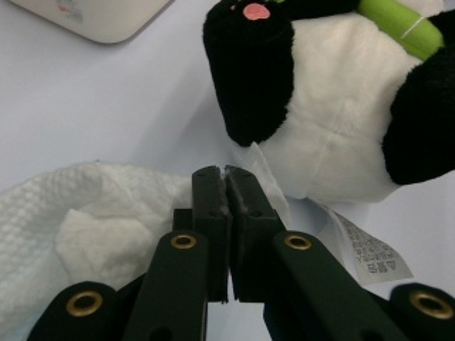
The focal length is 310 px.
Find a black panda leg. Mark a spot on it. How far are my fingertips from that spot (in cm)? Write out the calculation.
Where the fingertips would meet: pixel (219, 190), depth ≈ 11.4 cm
Black panda leg: pixel (249, 31), depth ≈ 15.1 cm
Forward = object depth - fingertip depth = 15.1 - 11.4 = 3.7 cm
Right of the fingertips ≈ 1.8 cm
Down from the fingertips ≈ -7.5 cm
Distance = √(forward² + right² + down²) = √(3.7² + 1.8² + (-7.5)²) = 8.6 cm
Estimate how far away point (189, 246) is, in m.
0.070
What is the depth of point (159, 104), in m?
0.271
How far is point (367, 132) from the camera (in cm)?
16.8
